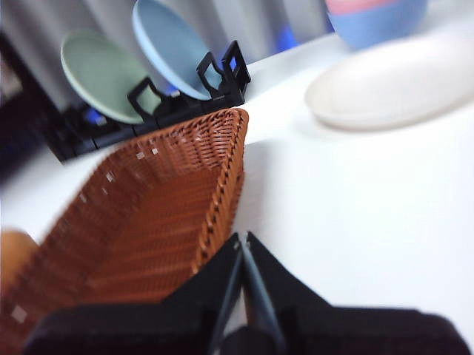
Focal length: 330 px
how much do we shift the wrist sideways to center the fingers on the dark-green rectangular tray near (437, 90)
Not visible
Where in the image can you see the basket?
(155, 200)
